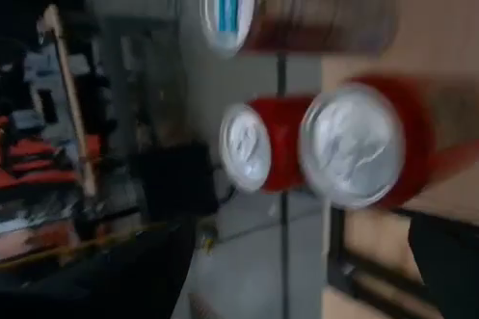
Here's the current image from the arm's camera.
left/right shift for the red can near x=260, y=125 (cm; count right as positive) = -2
horizontal and vertical end effector correction for the slim can near x=397, y=130 (cm; count right and up as positive) = [+3, +3]
Wrist-cam up/down from the gripper axis toward the red can near x=260, y=125 = up
fingertips to the red can near x=260, y=125 along approach axis (cm) = 7
